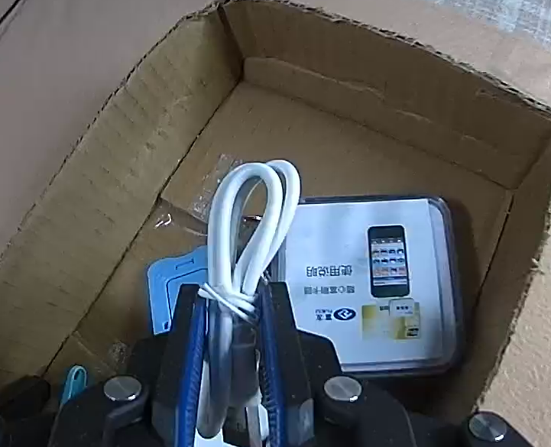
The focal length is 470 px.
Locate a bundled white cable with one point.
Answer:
[256, 228]

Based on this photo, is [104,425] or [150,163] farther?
[150,163]

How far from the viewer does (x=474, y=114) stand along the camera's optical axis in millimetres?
178

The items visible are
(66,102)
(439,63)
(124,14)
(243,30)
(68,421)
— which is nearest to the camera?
(68,421)

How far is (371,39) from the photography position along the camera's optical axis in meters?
0.177

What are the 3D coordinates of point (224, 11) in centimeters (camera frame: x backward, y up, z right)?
(-20.3, 9.8, -2.3)

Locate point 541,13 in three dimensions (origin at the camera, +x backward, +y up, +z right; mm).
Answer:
(-242, 126, 172)

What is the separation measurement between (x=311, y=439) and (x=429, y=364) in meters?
0.094

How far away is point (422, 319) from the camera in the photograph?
0.160 metres

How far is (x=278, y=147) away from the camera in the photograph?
8.99 inches

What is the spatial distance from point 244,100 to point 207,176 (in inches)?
1.85

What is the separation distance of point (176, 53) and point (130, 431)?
0.172 metres

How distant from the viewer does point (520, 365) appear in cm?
18.1

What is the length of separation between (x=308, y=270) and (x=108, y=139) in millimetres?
100

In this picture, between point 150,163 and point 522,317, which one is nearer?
point 522,317

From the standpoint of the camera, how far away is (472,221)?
7.87 inches

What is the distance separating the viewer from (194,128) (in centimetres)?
23.4

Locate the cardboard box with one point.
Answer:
[527, 197]

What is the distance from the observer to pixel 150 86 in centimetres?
19.8
